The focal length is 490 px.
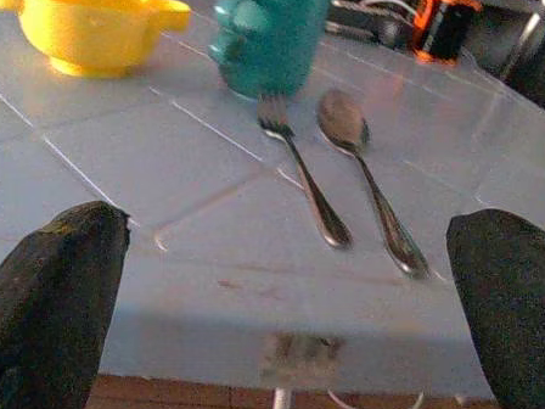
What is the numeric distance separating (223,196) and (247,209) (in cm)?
1.6

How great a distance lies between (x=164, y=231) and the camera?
225 millimetres

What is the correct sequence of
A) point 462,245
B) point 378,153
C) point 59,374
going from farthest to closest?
point 378,153, point 462,245, point 59,374

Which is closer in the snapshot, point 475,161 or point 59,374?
point 59,374

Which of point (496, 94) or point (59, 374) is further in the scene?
point (496, 94)

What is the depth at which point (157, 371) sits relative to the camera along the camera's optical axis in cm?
19.7

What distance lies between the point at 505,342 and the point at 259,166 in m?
0.226

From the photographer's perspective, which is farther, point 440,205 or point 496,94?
point 496,94

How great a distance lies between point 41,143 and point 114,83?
0.368 ft

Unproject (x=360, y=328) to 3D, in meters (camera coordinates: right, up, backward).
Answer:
(0.036, -0.051, -0.206)

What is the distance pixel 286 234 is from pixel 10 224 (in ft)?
0.416

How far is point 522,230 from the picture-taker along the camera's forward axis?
0.287 ft

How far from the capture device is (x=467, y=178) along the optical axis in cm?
36.3

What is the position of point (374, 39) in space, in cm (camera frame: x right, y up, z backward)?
(14.4, 23.6, -70.9)

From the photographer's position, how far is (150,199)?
244mm

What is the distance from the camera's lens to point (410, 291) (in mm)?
234

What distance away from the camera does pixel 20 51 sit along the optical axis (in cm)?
37.2

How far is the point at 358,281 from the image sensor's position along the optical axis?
23.0 centimetres

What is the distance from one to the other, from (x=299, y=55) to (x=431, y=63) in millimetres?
379

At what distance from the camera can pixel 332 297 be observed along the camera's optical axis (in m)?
0.217

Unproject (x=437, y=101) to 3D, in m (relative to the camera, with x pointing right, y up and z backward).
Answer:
(0.172, 0.109, -0.528)

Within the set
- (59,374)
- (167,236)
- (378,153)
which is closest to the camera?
(59,374)

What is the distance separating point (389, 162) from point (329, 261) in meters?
0.141
